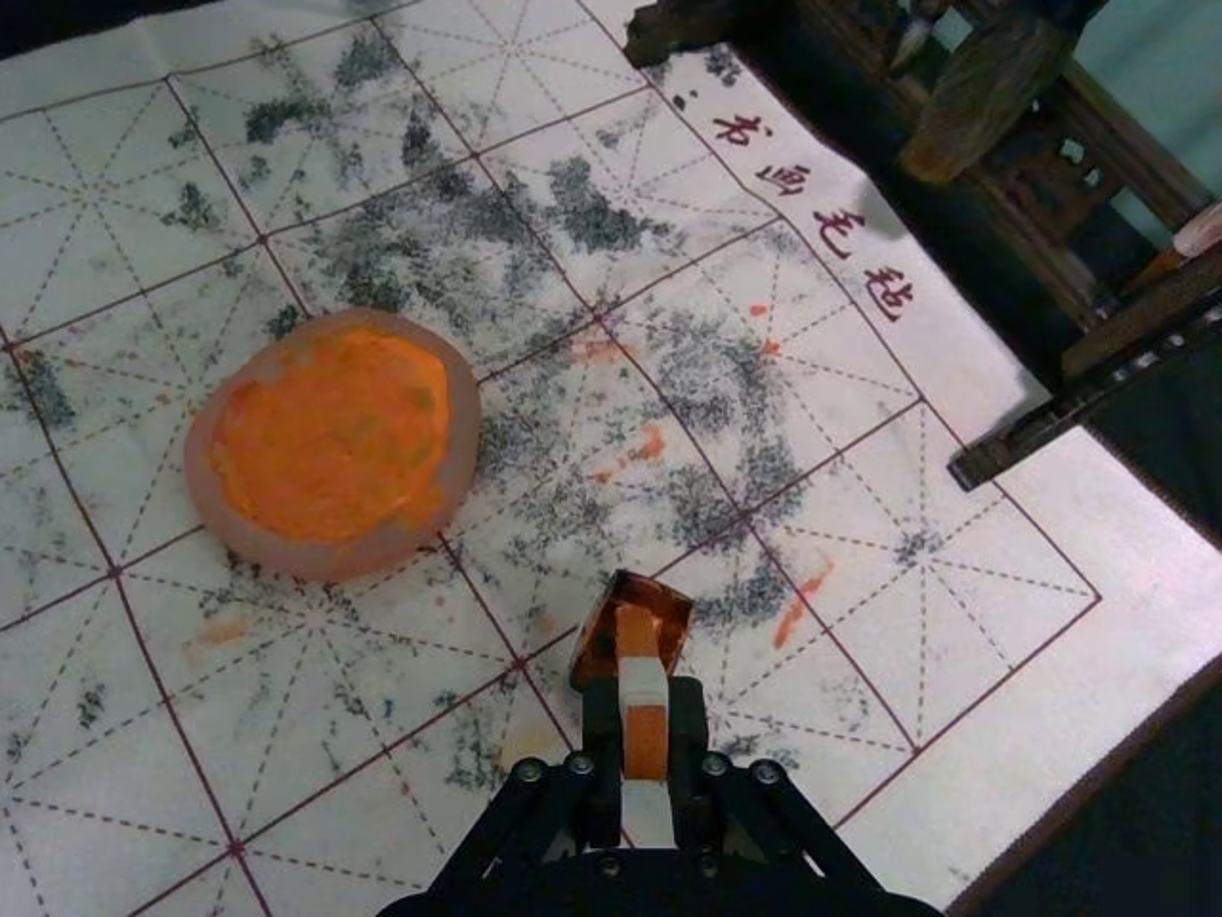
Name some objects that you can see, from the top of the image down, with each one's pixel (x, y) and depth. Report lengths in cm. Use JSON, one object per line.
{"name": "calligraphy brush", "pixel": [993, 77], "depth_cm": 23.8}
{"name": "white calligraphy felt mat", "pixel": [713, 360], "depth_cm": 30.3}
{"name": "round orange paint dish", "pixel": [346, 442], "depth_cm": 26.3}

